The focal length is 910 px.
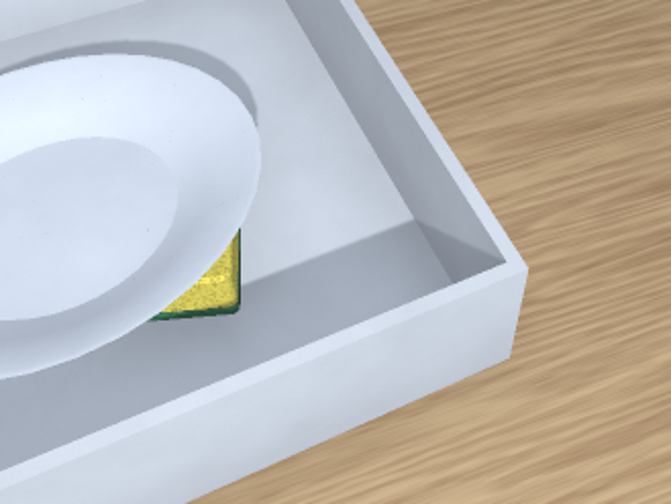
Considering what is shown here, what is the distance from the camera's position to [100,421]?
0.400 m

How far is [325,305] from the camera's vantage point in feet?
1.393

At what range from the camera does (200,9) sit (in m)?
0.539

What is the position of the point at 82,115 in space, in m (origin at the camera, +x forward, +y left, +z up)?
(0.445, 0.118, 0.065)

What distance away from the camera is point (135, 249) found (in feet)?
1.269

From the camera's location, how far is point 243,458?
0.371m

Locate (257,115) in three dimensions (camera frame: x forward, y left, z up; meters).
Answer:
(0.491, 0.041, 0.073)

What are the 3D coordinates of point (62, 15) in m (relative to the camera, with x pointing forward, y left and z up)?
(0.532, 0.154, 0.134)

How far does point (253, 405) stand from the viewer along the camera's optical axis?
0.338 meters

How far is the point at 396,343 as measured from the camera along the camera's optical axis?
13.69 inches

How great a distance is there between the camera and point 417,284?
1.403 ft

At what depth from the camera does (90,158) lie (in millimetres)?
430
